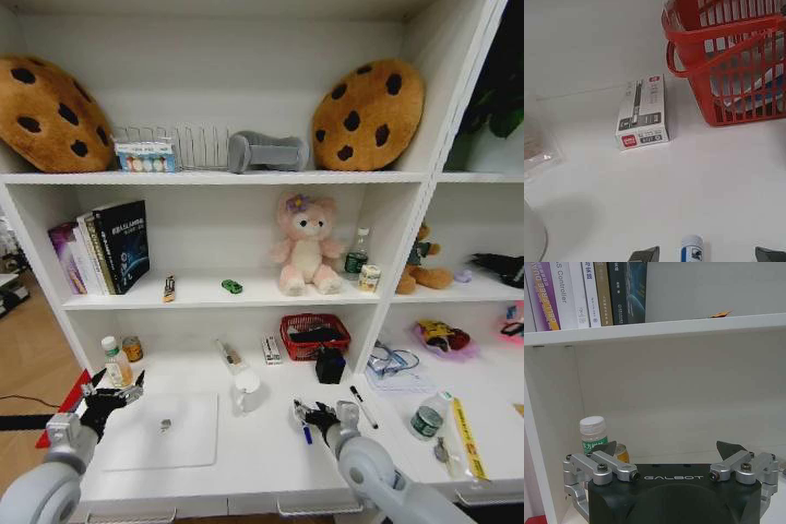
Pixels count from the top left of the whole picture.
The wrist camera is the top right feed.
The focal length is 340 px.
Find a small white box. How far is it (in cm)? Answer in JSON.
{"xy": [644, 114], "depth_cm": 40.0}
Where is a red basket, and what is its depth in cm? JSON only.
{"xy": [765, 30], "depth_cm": 29.7}
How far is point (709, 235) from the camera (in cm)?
27.3
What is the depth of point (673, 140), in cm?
38.7
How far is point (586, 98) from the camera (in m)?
0.52
